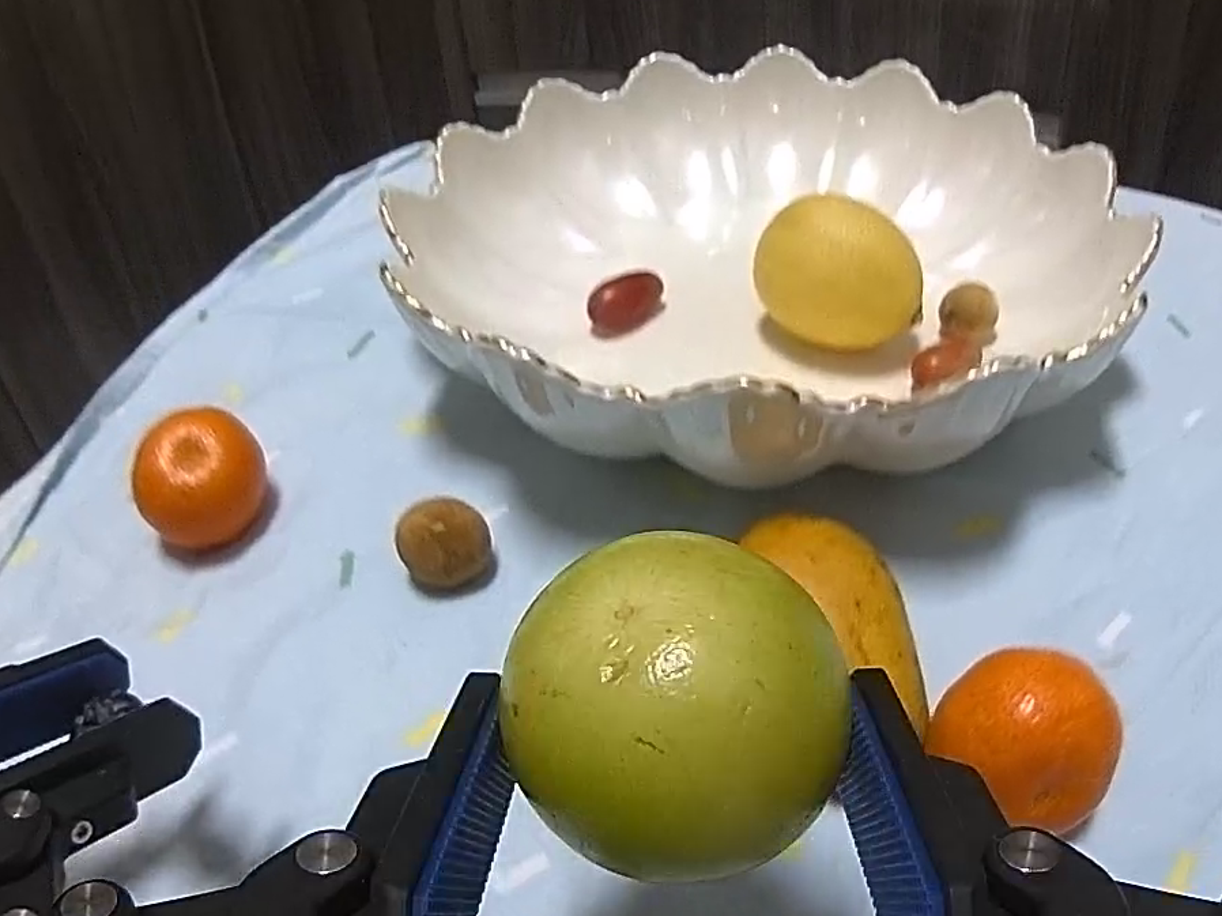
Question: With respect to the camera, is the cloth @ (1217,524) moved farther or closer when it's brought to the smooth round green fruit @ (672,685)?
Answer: Closer

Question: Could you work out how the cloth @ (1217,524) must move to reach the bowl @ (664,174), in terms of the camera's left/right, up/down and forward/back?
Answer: 183 mm left, then 160 mm up, then 153 mm forward

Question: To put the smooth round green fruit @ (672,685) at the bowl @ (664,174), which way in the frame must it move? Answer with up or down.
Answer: Up

